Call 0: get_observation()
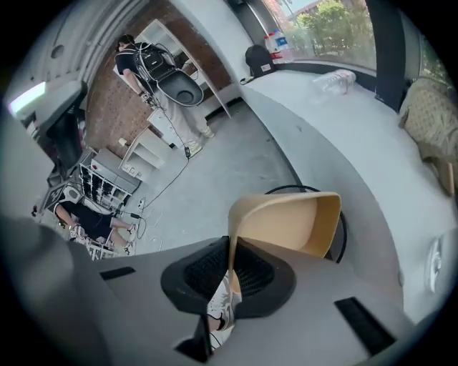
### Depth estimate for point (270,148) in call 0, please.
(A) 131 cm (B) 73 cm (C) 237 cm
B

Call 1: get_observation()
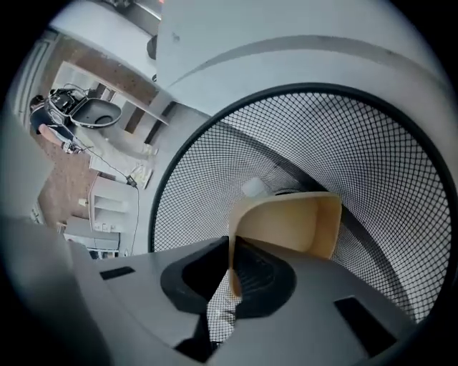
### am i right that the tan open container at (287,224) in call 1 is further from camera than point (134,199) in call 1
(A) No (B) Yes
A

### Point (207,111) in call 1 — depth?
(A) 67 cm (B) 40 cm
B

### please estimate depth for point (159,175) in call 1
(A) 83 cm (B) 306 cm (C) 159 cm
A

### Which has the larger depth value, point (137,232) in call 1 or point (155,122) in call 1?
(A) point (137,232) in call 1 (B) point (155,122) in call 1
B

